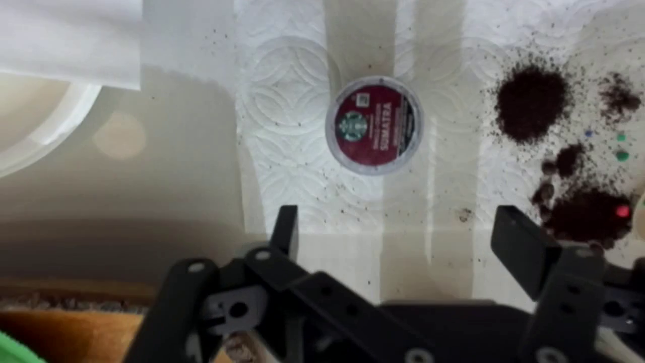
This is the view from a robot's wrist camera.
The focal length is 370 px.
(1) Is the width of the Sumatra coffee pod at (375, 114) above 71 millimeters? (Y/N)
Solution: N
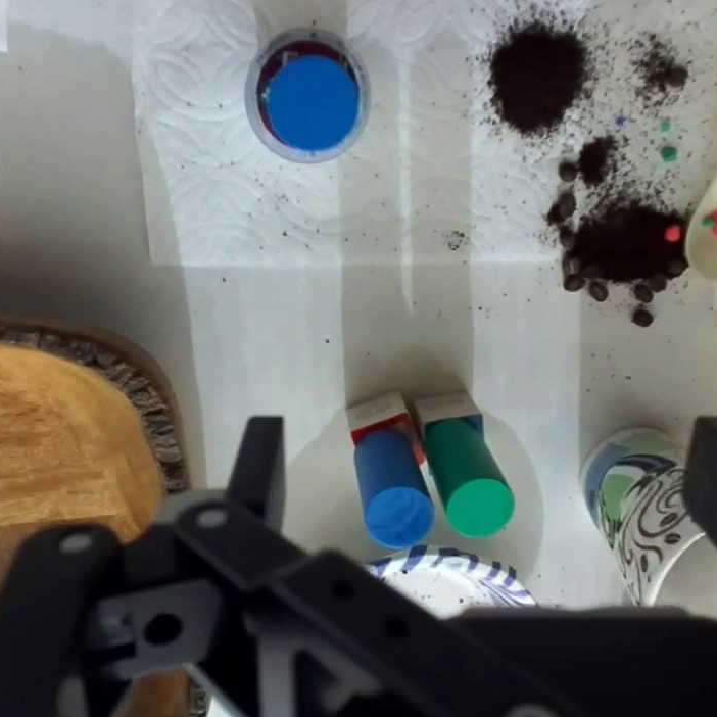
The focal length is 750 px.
(2) Is the width of the green cylinder at (475, 493) above 60 millimeters? (Y/N)
Solution: N
